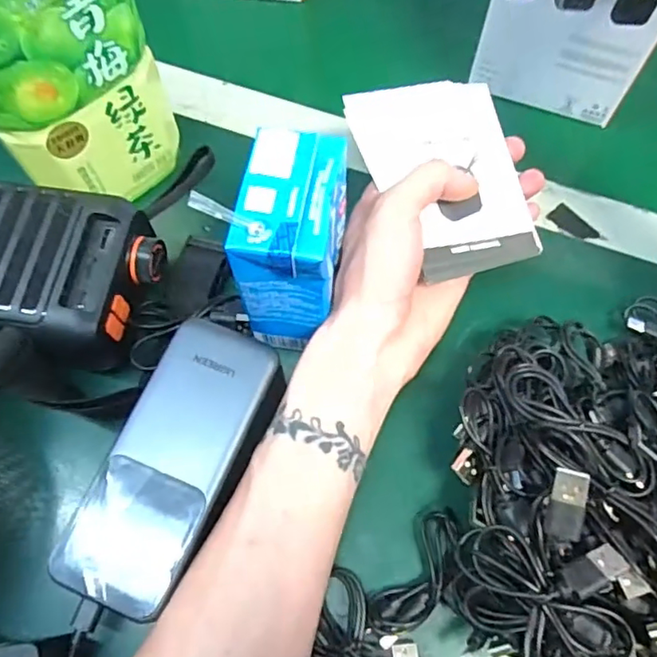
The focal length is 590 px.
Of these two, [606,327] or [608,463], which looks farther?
[606,327]

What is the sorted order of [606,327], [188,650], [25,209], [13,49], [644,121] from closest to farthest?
[188,650], [13,49], [25,209], [606,327], [644,121]

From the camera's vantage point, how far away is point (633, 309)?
329 mm

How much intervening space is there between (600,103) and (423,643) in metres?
0.34

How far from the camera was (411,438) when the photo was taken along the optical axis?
320 millimetres

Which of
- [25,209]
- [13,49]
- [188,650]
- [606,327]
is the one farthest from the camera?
[606,327]

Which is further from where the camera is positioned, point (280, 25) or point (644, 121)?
point (280, 25)

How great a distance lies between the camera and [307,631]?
0.819 feet

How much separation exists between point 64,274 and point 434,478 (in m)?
0.22

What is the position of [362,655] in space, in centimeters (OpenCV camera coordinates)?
(1.5, 14.7, 26.4)

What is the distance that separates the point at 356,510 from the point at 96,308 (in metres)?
0.17

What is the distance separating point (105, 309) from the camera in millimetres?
295

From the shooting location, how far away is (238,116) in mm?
394

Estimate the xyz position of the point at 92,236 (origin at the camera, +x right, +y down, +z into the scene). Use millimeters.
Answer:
(-121, -47, 302)

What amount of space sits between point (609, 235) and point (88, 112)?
30.2 centimetres

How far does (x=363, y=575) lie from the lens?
0.979ft

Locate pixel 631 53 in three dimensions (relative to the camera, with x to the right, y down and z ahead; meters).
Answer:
(0.177, -0.161, 0.344)

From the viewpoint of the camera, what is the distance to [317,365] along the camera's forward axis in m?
0.28

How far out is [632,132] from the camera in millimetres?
422

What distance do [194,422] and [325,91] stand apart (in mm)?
334

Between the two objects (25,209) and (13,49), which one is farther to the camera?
(25,209)

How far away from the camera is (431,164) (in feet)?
0.95

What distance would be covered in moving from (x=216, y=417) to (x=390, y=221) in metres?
0.12
